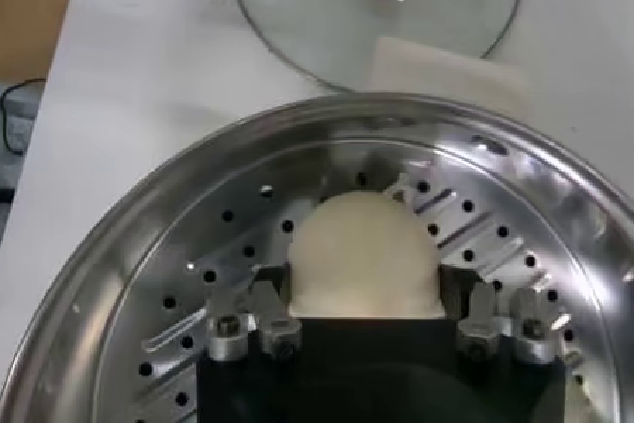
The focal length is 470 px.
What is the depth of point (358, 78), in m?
0.426
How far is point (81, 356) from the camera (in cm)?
20.5
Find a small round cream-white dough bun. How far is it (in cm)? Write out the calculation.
Location: (361, 250)
Opposite edges: (288, 255), (437, 255)
Size in the image = 437 − 288 = 149 px
Actual size ≈ 7.5 cm
Distance from the camera = focal length × actual size ÷ size in the image = 470 × 7.5 ÷ 149 = 23.7 cm
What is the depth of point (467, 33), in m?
0.444
